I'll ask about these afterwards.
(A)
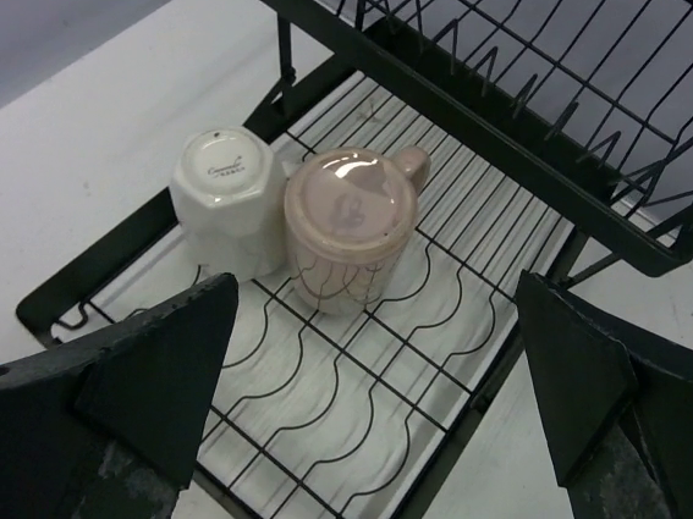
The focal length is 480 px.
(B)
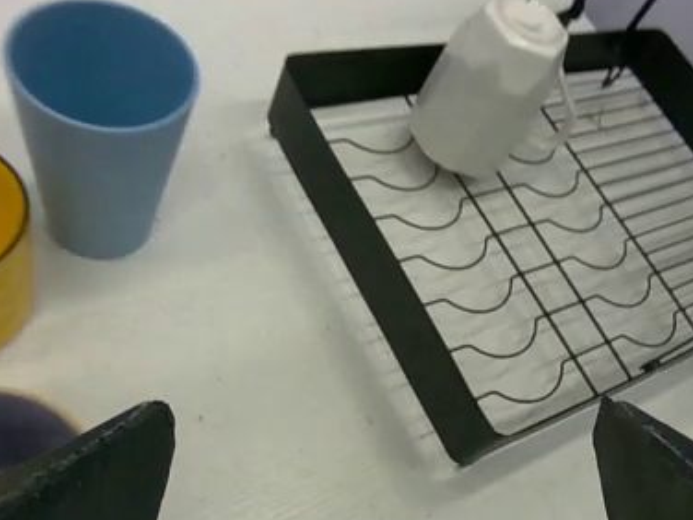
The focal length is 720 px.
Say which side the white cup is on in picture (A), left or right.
left
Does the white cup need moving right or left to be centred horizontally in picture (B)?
left
